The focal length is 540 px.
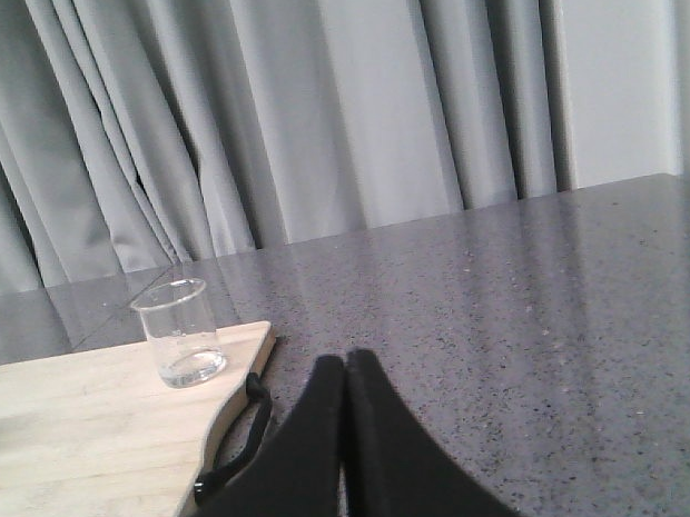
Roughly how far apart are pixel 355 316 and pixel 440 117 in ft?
1.153

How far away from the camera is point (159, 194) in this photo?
2.458 feet

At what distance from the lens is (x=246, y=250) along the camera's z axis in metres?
0.774

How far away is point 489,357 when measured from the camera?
14.01 inches

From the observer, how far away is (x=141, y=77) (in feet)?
2.352

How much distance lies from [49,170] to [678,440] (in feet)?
2.569

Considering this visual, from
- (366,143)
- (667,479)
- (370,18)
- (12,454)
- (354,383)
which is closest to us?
(354,383)

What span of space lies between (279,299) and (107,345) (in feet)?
0.553

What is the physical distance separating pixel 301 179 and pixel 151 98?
22.4 cm

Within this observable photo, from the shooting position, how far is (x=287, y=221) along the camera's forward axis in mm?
758

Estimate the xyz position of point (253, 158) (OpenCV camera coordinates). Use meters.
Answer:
(-0.126, -0.138, 0.749)

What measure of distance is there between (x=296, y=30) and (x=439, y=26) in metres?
0.179

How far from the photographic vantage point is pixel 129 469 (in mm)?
291

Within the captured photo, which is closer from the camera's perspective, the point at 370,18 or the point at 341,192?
the point at 370,18

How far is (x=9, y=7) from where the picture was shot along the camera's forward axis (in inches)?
27.95

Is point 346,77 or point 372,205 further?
point 372,205

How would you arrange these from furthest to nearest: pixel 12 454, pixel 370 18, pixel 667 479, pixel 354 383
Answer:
pixel 370 18 → pixel 12 454 → pixel 667 479 → pixel 354 383

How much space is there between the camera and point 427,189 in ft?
2.404

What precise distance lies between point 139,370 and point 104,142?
43.5cm

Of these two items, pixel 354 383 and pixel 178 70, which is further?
pixel 178 70

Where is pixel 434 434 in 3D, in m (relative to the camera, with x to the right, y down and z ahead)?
(0.048, 0.093, 0.293)

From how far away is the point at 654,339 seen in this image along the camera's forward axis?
0.334m

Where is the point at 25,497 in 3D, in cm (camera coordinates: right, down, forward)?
(-16.4, 12.3, 28.7)
